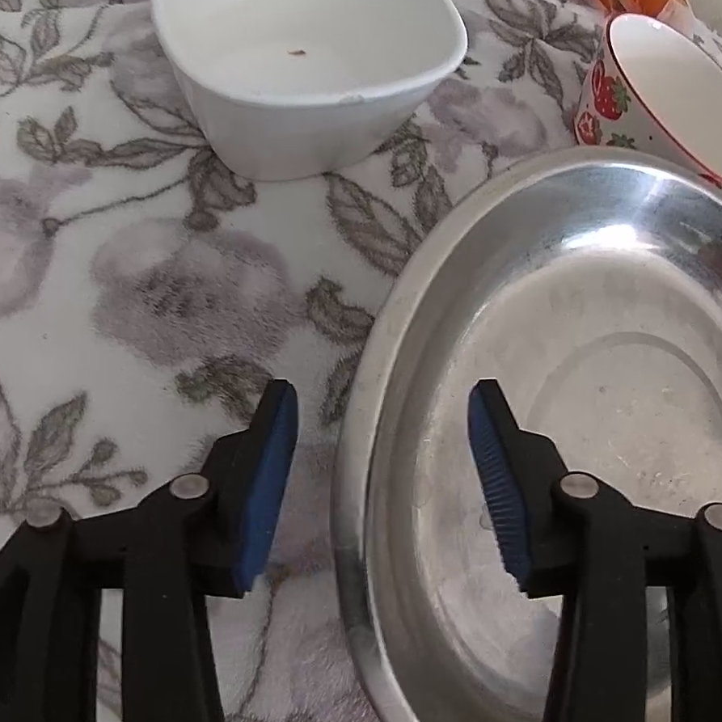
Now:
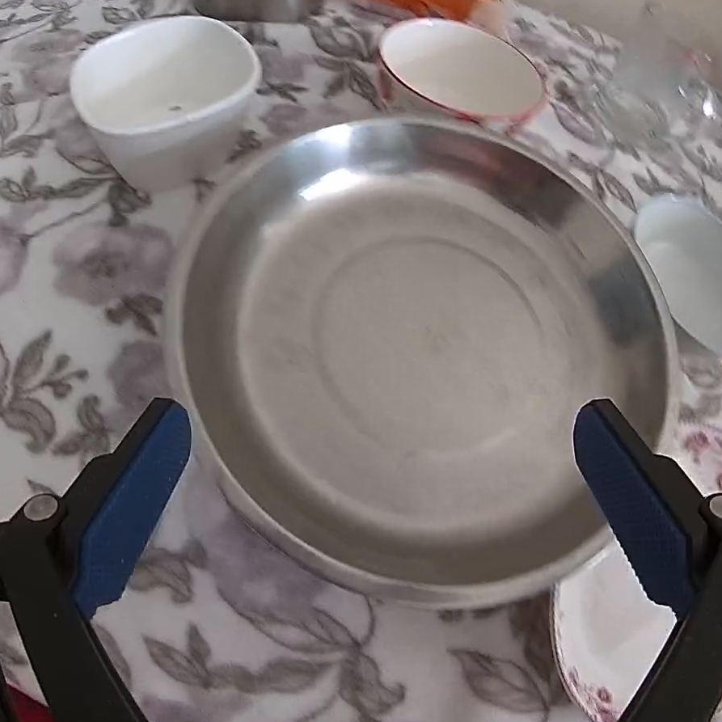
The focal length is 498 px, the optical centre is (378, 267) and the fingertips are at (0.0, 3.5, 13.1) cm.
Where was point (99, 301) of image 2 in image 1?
[165, 358]
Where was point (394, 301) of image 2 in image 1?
[616, 430]
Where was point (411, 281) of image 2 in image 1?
[634, 401]
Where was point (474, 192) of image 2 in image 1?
[701, 279]
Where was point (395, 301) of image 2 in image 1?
[617, 430]
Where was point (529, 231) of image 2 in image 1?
out of view
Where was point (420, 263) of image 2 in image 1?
[644, 376]
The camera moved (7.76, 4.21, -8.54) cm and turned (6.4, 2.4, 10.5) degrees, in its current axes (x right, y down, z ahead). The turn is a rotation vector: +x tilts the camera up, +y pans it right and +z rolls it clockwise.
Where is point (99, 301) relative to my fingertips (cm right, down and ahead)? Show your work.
Match in image 1: (165, 358)
Lens distortion: large, but it mostly cancels out here
Corrected for the turn = (165, 358) rotated by (-6.4, -2.4, -10.5) degrees = (159, 461)
Shift in y = 461 - 301 = 160 px
Pixels from centre = 461 - 267 = 194 px
Depth = (focal length * move down - pixels from centre * move ahead) / shift = (498 * 4.21 - 194 * (-8.54)) / 160 = (2096.58 - (-1656.76)) / 160 = 3753.34 / 160 = 23.5 cm
Right of the camera: about -14.9 cm
Down from the camera: about 1.9 cm
From the fingertips = (right, down, depth) - fingertips = (-14.9, 1.9, 23.5) - (0.0, 3.5, 13.1) = (-14.9, -1.6, 10.4) cm
Is that point where the fingertips would close? no
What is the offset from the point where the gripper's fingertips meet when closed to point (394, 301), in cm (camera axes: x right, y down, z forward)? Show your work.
Match in image 1: (616, 430)
Lens distortion: too large to triangulate
Estimated depth: about 23.4 cm
Right of the camera = (x - centre x) * depth / focal length = (394 - 378) * 23.4 / 498 = 0.8 cm
Down from the camera = (y - centre y) * depth / focal length = (301 - 267) * 23.4 / 498 = 1.6 cm
From the fingertips = (right, down, depth) - fingertips = (0.8, 1.6, 23.4) - (0.0, 3.5, 13.1) = (0.8, -1.9, 10.3) cm
Is that point where the fingertips would close? no
